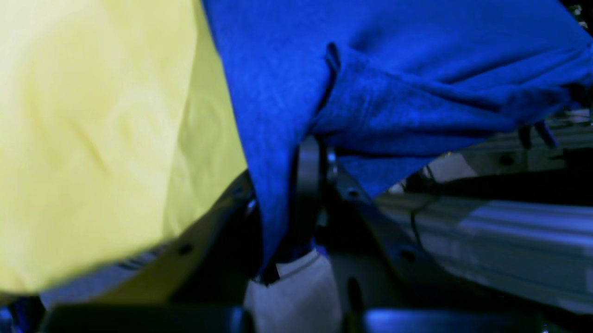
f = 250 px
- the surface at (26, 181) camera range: 0.137 m.
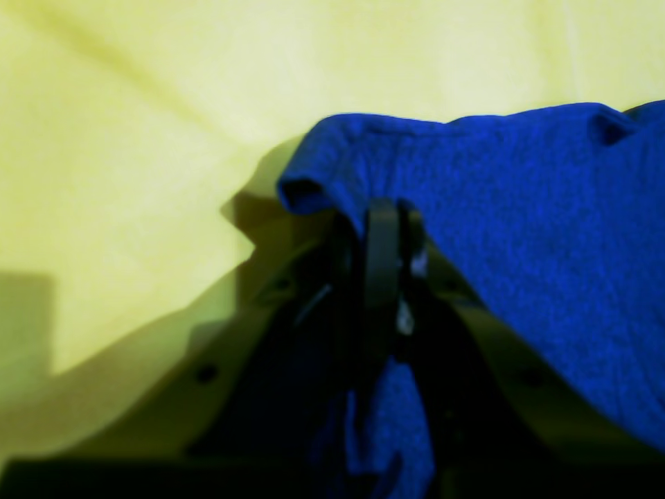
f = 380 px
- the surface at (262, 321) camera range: 0.078 m.
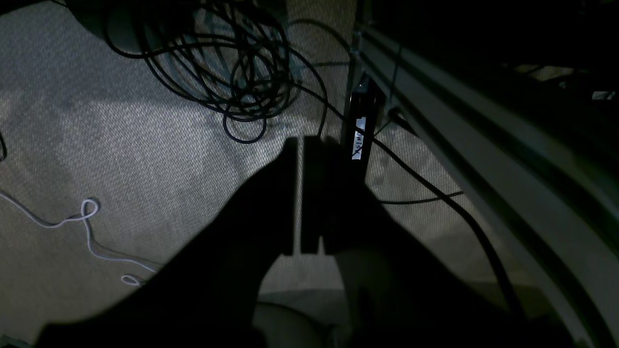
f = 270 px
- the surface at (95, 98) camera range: 0.562 m.
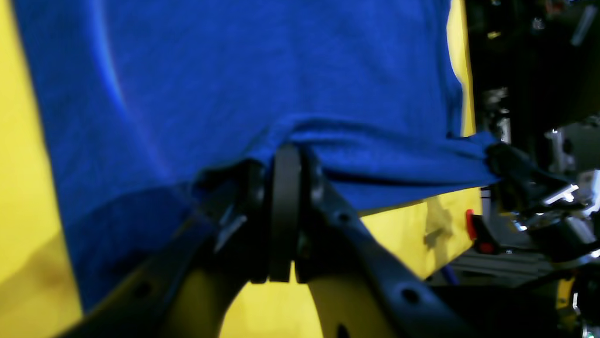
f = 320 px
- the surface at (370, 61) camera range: 0.359 m.
